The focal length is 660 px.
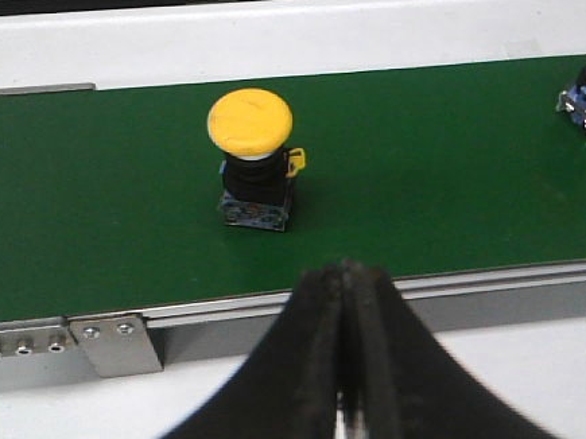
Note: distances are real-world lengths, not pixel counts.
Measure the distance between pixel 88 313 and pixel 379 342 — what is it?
258 millimetres

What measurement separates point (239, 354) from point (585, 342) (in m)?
0.20

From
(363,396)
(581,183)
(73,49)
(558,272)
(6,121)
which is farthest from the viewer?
(73,49)

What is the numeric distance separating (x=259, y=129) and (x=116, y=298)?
0.358 ft

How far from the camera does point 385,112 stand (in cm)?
38.9

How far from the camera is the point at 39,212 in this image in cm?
35.6

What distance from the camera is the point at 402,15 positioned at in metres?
0.54

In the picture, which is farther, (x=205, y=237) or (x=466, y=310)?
(x=466, y=310)

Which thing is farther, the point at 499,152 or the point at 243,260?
the point at 499,152

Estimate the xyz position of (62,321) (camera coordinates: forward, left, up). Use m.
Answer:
(0.321, 0.106, -0.046)

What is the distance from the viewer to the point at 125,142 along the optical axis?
0.38 metres

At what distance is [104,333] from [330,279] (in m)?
0.24

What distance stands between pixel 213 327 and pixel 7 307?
0.11m

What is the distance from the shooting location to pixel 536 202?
0.35 metres

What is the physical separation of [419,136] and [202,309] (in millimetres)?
156

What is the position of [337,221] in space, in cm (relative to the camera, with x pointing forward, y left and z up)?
(34.7, -2.3, -0.1)

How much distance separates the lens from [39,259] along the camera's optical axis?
13.37 inches

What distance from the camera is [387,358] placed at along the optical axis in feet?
0.28

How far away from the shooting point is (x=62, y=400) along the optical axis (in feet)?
1.22

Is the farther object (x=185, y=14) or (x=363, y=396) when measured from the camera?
(x=185, y=14)

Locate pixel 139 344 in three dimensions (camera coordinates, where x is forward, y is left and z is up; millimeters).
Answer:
(345, 76, -62)

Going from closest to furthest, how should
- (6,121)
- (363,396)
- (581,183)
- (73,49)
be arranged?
(363,396), (581,183), (6,121), (73,49)

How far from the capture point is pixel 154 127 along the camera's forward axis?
387 mm
